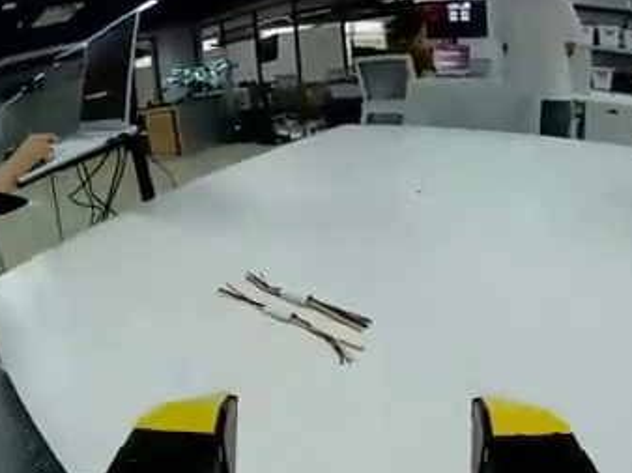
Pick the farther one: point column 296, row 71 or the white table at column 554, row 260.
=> point column 296, row 71
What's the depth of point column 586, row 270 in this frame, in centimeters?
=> 35.3
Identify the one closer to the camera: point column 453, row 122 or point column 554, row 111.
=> point column 453, row 122
